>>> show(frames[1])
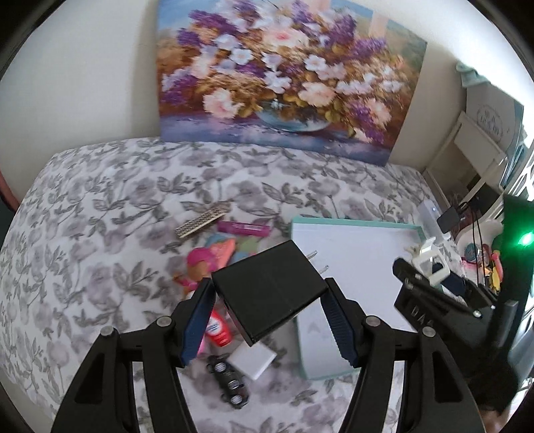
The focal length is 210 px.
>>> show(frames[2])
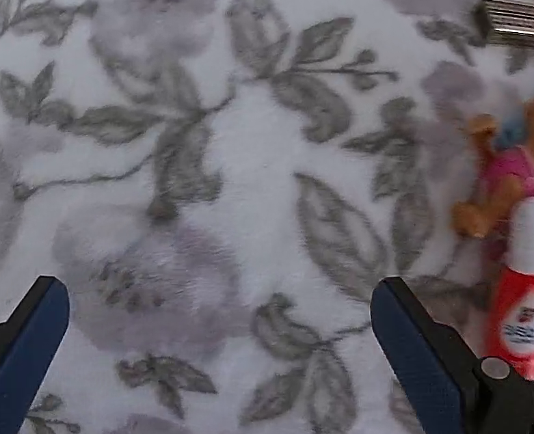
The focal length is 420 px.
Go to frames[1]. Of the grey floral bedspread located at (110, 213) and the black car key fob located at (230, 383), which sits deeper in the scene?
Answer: the grey floral bedspread
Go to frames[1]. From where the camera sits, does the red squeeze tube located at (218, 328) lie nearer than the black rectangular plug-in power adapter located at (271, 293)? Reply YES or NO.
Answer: NO
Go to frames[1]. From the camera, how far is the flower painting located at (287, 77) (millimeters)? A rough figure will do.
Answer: 336 millimetres
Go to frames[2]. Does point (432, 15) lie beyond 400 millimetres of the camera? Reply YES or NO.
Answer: NO
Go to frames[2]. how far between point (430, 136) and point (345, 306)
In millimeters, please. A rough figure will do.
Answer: 79 millimetres
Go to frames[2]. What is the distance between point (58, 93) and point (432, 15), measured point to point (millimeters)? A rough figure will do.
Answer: 182 millimetres
